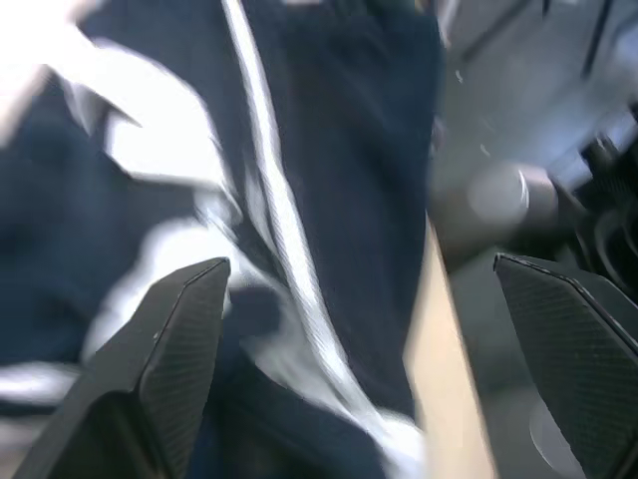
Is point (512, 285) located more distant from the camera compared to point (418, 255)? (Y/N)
N
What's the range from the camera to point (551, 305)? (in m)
0.080 metres
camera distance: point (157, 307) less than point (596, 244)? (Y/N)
Y
